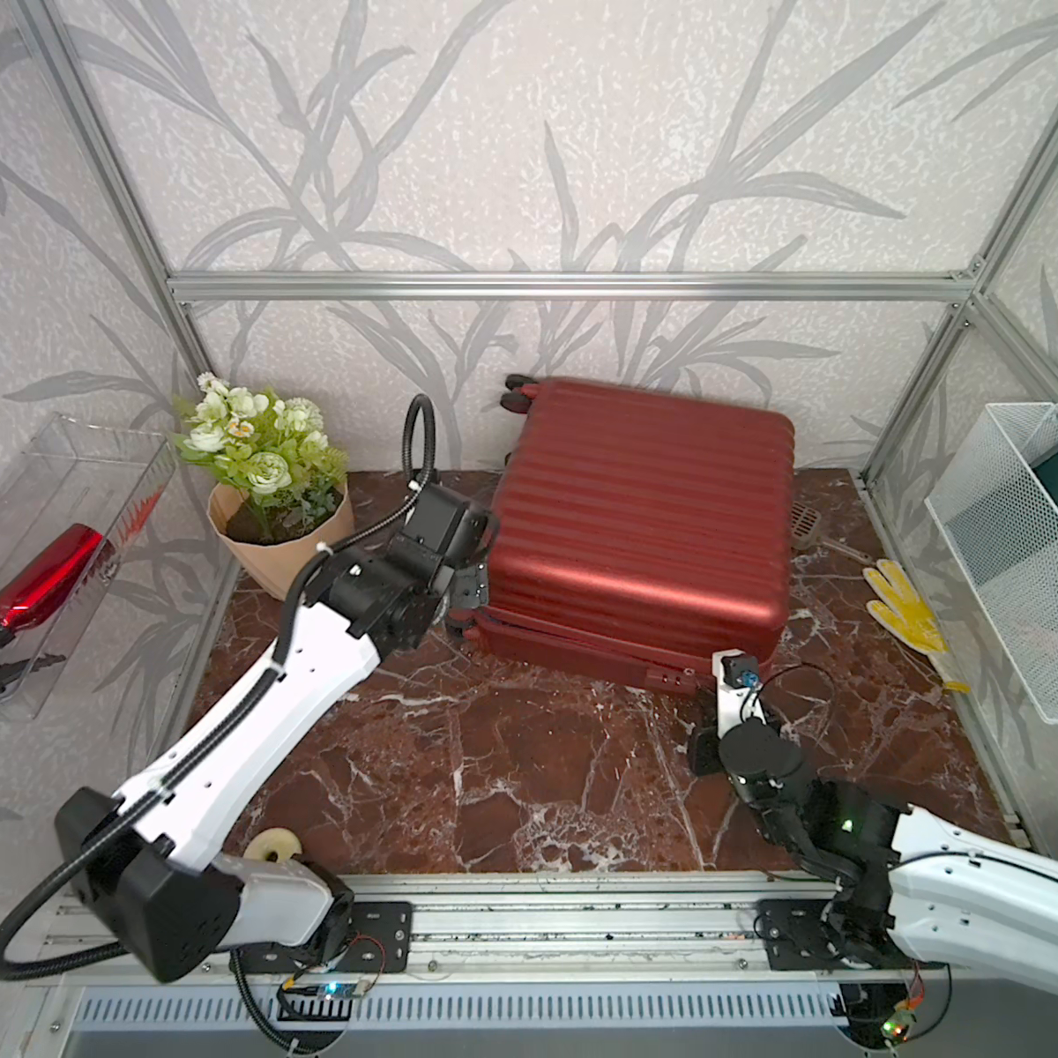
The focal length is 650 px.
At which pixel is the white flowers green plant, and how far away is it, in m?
(291, 473), 0.869 m
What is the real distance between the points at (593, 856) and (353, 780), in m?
0.33
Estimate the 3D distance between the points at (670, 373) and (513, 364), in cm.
26.9
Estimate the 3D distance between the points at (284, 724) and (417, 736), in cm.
49.0
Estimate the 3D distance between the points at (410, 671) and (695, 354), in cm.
68.9
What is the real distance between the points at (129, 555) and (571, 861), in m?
0.63
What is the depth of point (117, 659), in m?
0.89
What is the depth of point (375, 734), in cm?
91.6
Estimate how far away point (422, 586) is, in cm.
52.2
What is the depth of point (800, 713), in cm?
93.7
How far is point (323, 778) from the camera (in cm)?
87.2
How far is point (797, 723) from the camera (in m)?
0.92
